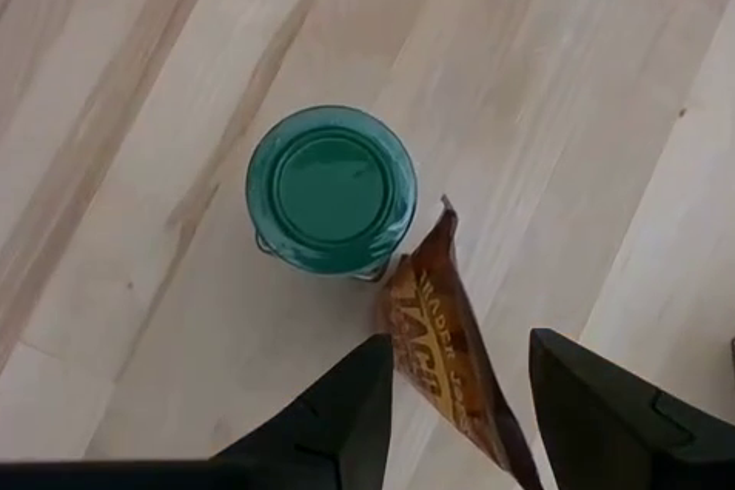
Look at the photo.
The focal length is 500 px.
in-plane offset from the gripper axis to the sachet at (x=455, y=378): right 0.3 centimetres and down 2.1 centimetres
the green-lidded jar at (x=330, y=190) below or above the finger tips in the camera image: above
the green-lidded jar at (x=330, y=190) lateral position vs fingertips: left 3.0 centimetres
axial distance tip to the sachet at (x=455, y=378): 2.2 centimetres
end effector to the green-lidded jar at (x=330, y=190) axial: 3.2 centimetres
